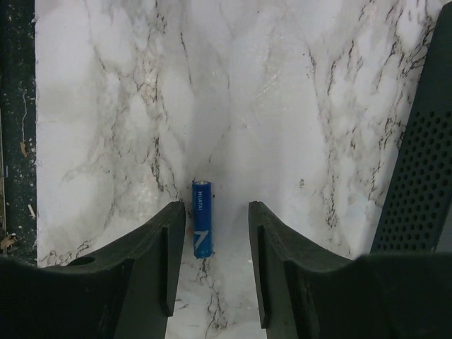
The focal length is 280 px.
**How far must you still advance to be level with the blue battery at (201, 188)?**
0.3 inches

